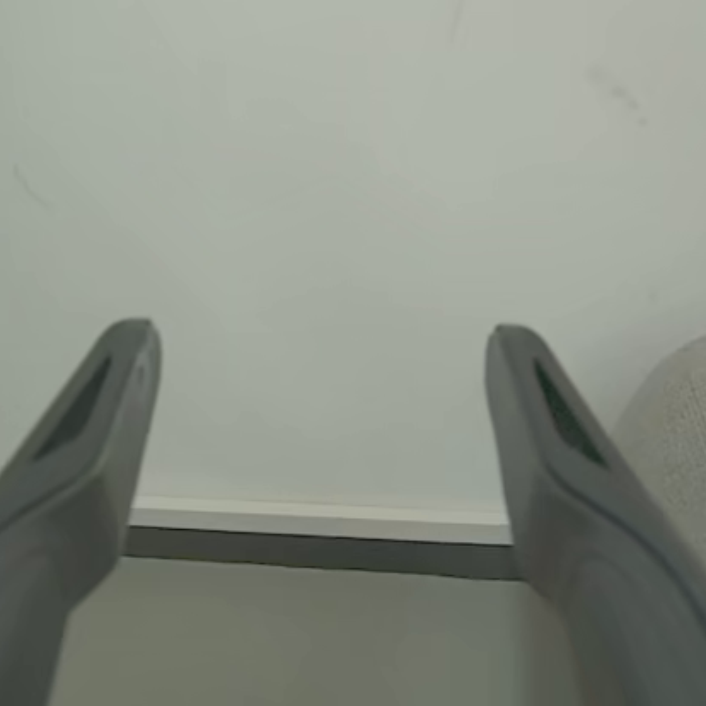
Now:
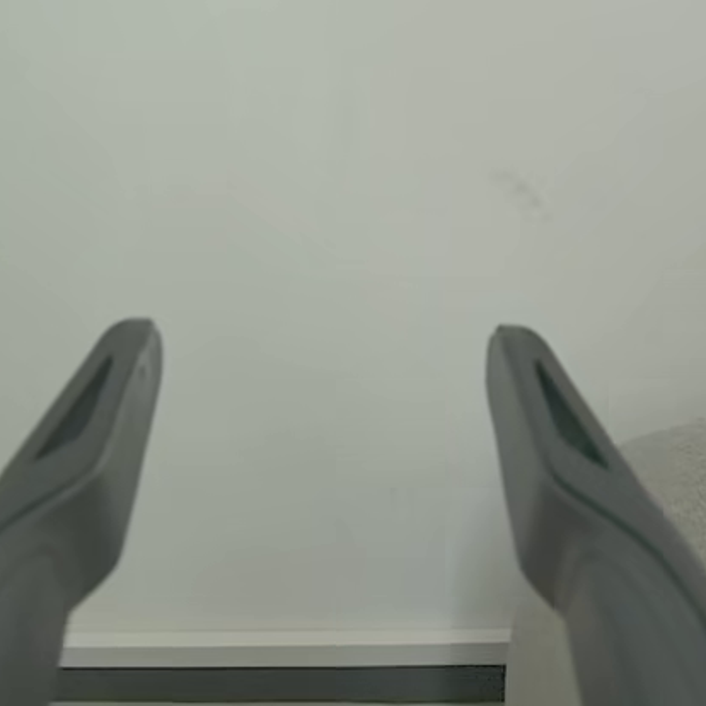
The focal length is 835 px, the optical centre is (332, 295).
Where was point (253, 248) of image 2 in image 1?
[358, 145]
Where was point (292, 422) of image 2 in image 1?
[387, 312]
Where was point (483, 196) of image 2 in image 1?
[583, 99]
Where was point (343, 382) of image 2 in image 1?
[437, 277]
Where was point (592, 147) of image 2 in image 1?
[695, 52]
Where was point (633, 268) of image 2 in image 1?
out of view
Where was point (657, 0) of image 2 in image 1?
out of view
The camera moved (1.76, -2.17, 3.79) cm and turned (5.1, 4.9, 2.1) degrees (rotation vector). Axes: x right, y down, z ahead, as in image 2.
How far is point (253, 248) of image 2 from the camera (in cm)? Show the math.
Match in image 1: (358, 145)
Lens distortion: small
Corrected for the turn = (358, 145) rotated by (-5.1, -4.9, -2.1) degrees = (283, 221)
Shift in x = 283 - 253 = 30 px
Pixels from centre = 283 - 332 = -49 px
Depth = (focal length * move right - pixels from centre * move ahead) / shift = (835 * 1.76 - (-49) * 3.79) / 30 = (1469.6 - (-185.71)) / 30 = 1655.31 / 30 = 55.2 cm
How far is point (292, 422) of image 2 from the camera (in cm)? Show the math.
Match in image 1: (387, 312)
Lens distortion: small
Corrected for the turn = (387, 312) rotated by (-5.1, -4.9, -2.1) degrees = (318, 386)
Shift in y = 386 - 422 = -36 px
Pixels from centre = 386 - 295 = 91 px
Depth = (focal length * move down - pixels from centre * move ahead) / shift = (835 * (-2.17) - 91 * 3.79) / (-36) = (-1811.95 - 344.89) / (-36) = -2156.84 / (-36) = 59.9 cm
